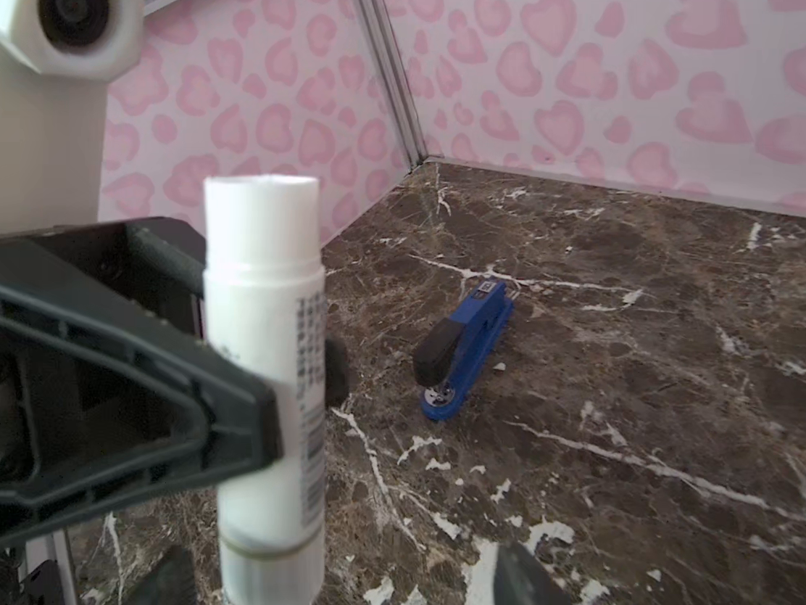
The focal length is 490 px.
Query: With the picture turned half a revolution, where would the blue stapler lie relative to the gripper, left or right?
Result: left
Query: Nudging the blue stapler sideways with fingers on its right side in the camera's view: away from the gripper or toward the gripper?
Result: toward the gripper
